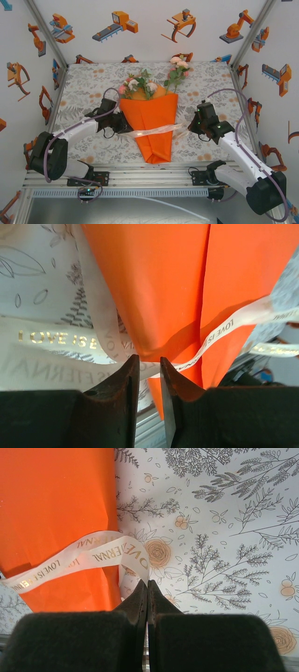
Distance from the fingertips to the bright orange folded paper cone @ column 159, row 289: 2 inches.
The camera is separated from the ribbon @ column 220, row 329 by 8 inches.
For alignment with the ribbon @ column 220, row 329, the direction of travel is right.
